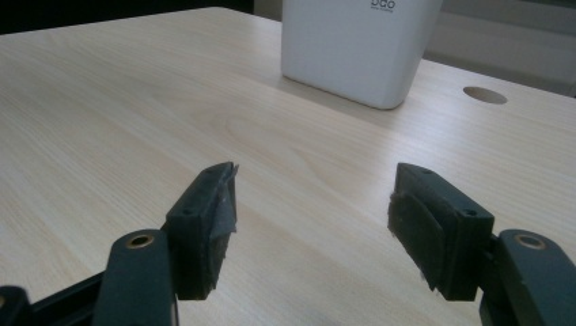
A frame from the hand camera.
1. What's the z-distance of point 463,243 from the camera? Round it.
Approx. 7 centimeters
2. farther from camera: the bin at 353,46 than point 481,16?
No
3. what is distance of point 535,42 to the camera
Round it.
Approx. 123 centimeters
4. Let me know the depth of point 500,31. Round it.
Approx. 128 centimeters
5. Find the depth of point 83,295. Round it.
Approx. 6 centimeters
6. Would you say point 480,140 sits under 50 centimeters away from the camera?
Yes
